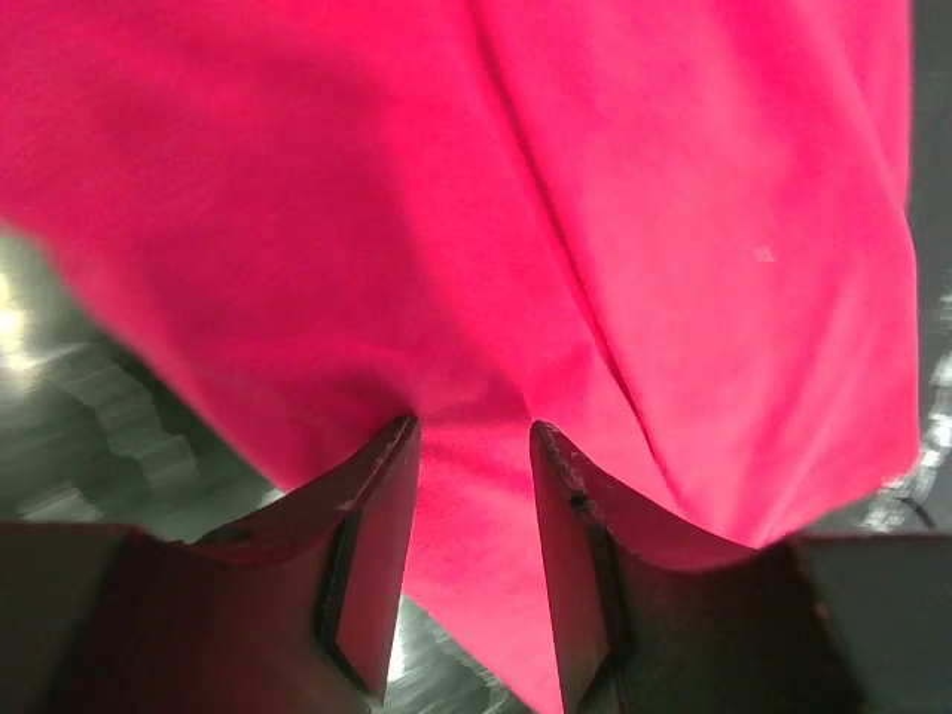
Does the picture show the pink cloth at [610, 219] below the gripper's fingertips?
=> no
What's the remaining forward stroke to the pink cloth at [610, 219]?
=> roughly 45 millimetres
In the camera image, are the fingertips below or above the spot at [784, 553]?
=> above
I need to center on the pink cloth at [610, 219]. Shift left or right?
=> right
